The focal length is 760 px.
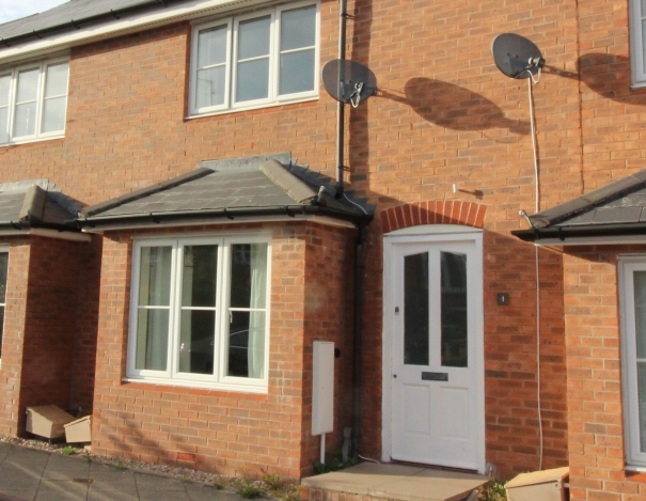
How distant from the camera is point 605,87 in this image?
23.2ft

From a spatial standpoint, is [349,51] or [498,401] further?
[349,51]

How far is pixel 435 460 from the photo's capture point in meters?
7.63

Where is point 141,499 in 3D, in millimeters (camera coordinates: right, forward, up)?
(-1608, 7052, -2215)

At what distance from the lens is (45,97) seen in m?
11.9

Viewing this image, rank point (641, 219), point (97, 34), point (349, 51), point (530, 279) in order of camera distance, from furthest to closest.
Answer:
point (97, 34)
point (349, 51)
point (530, 279)
point (641, 219)

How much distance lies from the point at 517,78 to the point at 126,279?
4928mm

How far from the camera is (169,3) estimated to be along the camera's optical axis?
400 inches

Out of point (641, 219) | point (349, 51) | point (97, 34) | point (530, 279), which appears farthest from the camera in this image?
point (97, 34)

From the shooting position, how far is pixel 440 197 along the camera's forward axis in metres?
7.88

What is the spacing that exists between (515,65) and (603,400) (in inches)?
129

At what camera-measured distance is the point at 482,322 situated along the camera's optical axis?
7442mm

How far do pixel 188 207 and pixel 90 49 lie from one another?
170 inches

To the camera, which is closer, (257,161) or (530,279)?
(530,279)

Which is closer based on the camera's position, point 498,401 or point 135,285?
point 498,401

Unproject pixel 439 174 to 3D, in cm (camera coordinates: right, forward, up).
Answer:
(123, 793, 80)

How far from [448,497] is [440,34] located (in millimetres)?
4733

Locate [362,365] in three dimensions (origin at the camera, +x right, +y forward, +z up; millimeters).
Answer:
(435, 8207, -1222)

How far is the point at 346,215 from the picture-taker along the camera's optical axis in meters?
7.95

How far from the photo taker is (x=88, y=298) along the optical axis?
418 inches

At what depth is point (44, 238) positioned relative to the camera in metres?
10.2

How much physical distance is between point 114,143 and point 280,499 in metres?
5.89

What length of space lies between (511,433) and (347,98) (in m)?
3.87
